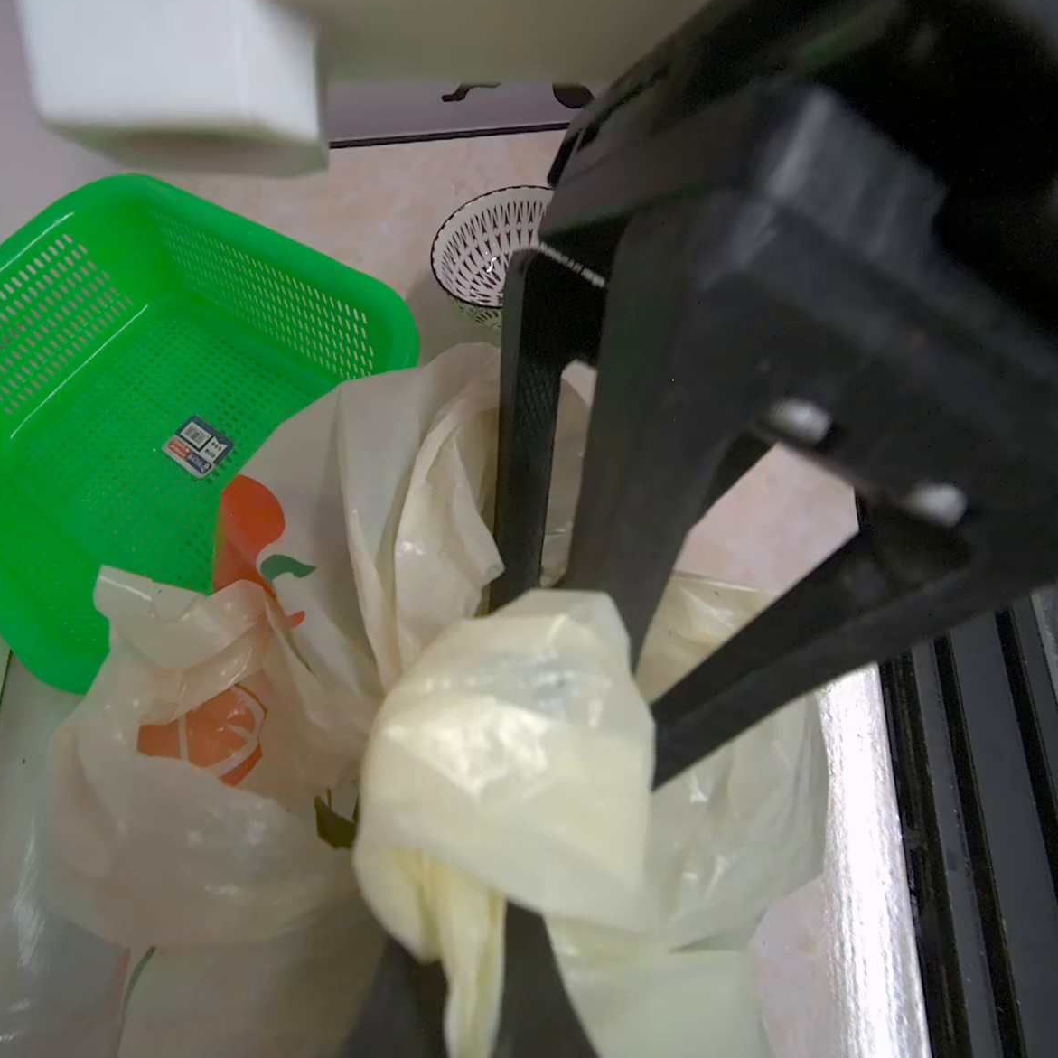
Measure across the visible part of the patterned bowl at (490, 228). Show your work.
True span ≈ 9.1 cm
Edge pixels: (457, 303), (510, 186)
Span in pixels = sqrt((510 - 457)^2 + (303 - 186)^2) = 128 px
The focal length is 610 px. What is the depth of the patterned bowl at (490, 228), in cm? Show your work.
Depth = focal length * true span / span in pixels = 610 * 9.1 / 128 = 43.4 cm
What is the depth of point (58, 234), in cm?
49.0
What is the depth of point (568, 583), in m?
0.083
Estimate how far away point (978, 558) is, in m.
0.073
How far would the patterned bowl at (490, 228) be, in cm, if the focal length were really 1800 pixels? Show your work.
Depth = focal length * true span / span in pixels = 1800 * 9.1 / 128 = 128.0 cm
